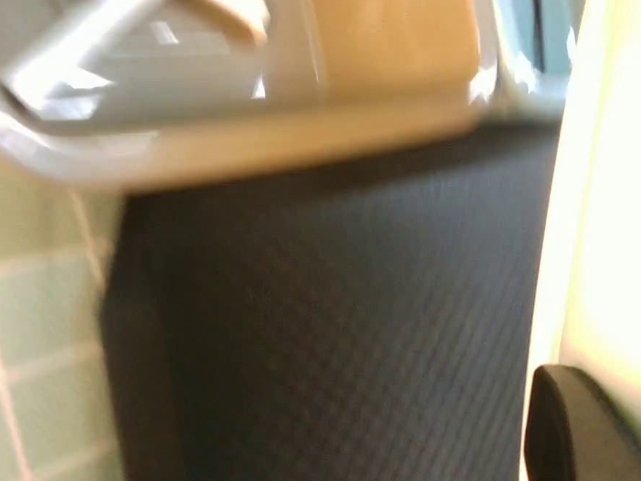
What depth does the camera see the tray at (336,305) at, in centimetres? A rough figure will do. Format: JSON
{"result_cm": 36}
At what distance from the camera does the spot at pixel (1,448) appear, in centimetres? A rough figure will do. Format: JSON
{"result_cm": 26}
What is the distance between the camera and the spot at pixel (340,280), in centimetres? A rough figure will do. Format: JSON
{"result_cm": 36}
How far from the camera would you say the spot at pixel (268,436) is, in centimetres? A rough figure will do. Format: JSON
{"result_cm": 33}
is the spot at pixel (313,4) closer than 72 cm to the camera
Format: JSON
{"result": true}
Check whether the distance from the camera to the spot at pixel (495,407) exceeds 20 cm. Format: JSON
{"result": true}
